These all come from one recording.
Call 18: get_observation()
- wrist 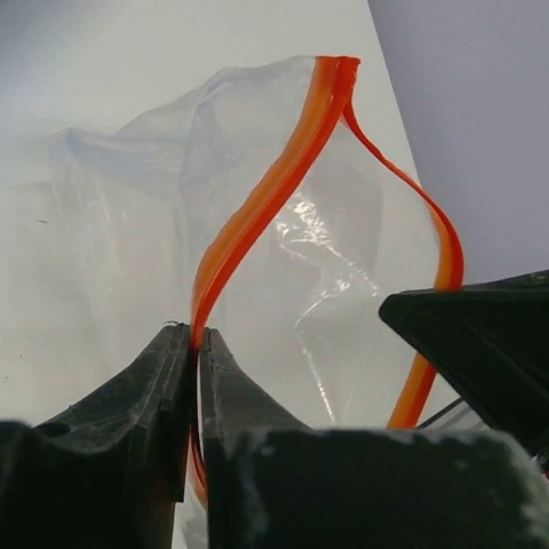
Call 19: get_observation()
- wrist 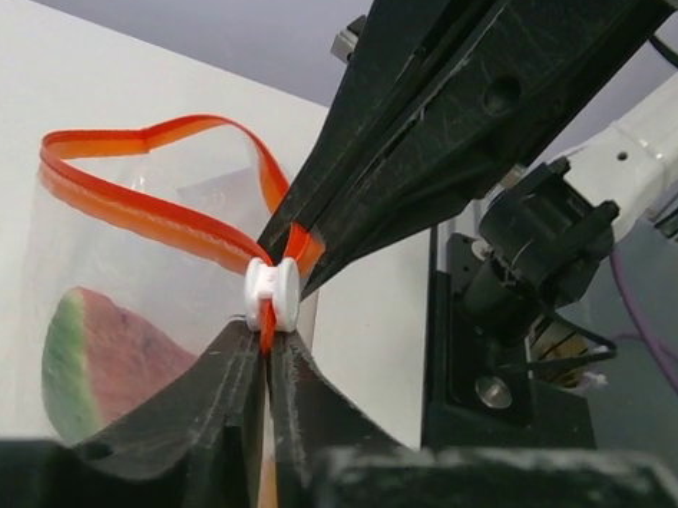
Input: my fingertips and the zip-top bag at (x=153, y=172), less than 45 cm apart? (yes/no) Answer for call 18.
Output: yes
